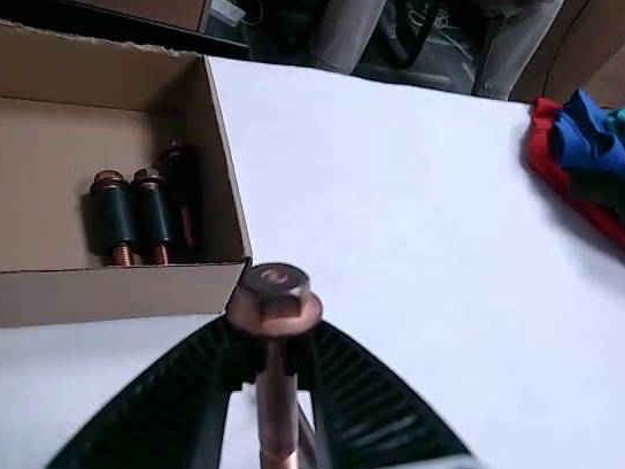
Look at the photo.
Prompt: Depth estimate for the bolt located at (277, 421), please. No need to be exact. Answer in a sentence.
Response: It's roughly 12 centimeters from the lens.

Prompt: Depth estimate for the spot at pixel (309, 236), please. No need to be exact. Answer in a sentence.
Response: It's roughly 34 centimeters from the lens.

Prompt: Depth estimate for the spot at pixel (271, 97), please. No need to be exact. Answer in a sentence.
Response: It's roughly 41 centimeters from the lens.

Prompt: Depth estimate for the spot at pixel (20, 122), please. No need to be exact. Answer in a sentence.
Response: It's roughly 31 centimeters from the lens.

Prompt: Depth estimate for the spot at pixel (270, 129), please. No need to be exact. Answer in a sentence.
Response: It's roughly 39 centimeters from the lens.

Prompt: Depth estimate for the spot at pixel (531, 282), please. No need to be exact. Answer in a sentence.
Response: It's roughly 39 centimeters from the lens.

